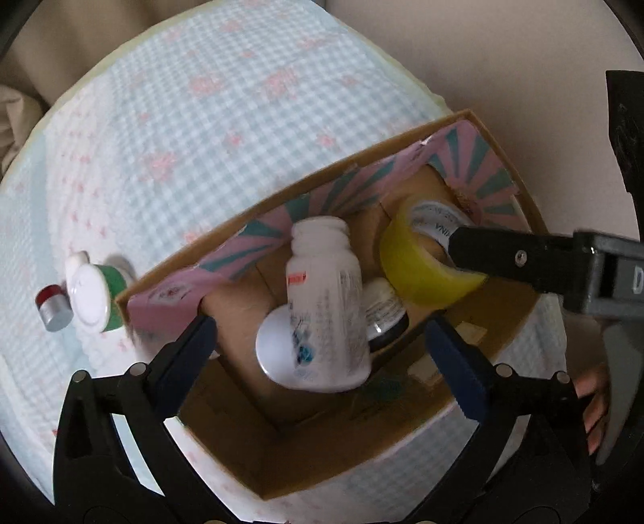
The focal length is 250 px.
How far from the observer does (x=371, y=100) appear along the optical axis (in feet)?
0.835

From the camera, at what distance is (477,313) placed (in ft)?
0.600

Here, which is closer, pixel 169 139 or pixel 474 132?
pixel 474 132

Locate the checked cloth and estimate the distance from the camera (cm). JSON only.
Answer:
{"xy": [201, 121], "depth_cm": 23.5}

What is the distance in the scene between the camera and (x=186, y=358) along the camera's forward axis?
78mm

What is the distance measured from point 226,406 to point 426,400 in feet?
0.499

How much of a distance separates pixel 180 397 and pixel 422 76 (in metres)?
0.632

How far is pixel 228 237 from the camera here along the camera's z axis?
13.4 centimetres

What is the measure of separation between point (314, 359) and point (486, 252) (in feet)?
0.341

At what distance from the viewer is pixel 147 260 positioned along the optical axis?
210 millimetres

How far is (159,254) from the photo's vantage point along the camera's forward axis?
0.695ft

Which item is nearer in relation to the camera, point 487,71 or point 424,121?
point 424,121

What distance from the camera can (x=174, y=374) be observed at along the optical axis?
6.7 cm

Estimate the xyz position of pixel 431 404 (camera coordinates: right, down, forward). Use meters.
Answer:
(0.072, 0.103, 0.129)

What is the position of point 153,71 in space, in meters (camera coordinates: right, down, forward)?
(-0.262, -0.273, 0.240)

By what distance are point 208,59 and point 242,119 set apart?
0.147 m

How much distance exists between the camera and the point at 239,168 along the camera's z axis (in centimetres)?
23.0

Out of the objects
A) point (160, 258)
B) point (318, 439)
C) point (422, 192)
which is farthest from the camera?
point (422, 192)

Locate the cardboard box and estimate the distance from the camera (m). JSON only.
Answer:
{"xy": [407, 137], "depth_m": 0.147}
